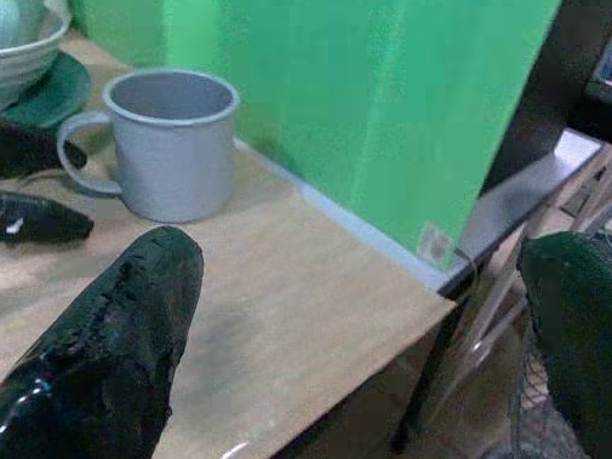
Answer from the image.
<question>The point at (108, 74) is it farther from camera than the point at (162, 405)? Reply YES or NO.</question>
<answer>YES.</answer>
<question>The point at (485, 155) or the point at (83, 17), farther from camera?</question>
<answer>point at (83, 17)</answer>
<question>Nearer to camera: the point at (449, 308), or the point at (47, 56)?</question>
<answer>point at (449, 308)</answer>
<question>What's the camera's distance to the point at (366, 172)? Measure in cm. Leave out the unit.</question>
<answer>33.9</answer>
